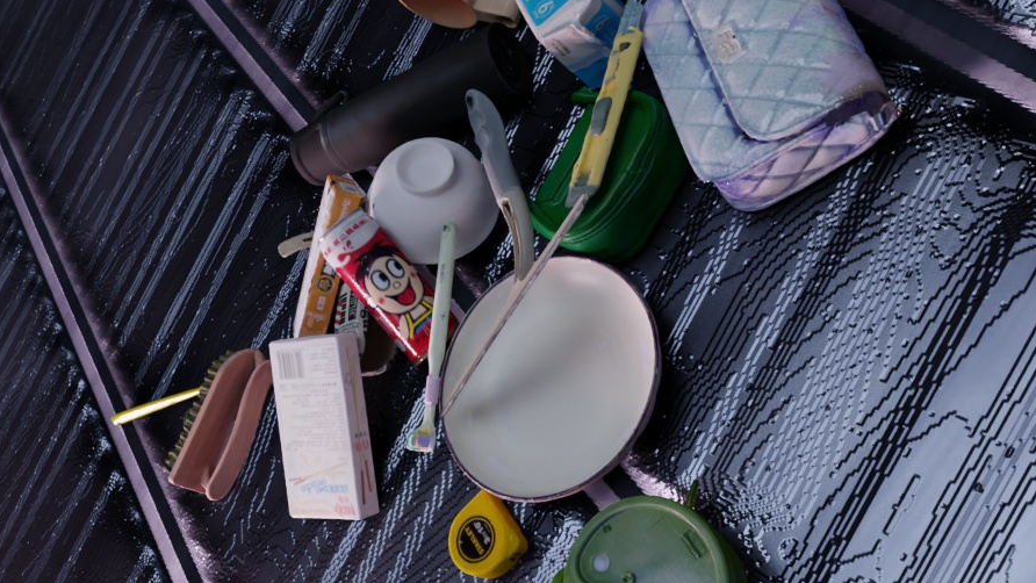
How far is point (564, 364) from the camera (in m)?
0.789
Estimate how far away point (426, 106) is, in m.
0.957
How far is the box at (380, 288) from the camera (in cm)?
94.9
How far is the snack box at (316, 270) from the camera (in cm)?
96.4
